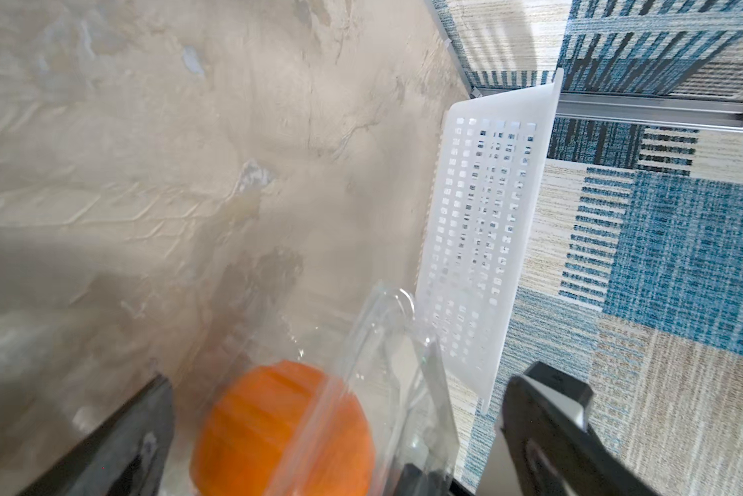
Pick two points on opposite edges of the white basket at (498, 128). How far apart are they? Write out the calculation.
True size ≈ 29.3 cm
Edges: (447, 369), (506, 92)
Apparent size = √((506 - 447)² + (369 - 92)²) = 283 px
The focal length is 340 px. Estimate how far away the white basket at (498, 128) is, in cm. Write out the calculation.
Depth = focal length · true size / apparent size = 340 · 29.3 / 283 = 35.2 cm
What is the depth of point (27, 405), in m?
0.08
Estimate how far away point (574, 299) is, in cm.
55.5
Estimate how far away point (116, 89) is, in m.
0.09
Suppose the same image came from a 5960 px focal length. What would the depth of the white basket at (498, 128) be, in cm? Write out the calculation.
Depth = focal length · true size / apparent size = 5960 · 29.3 / 283 = 617.1 cm
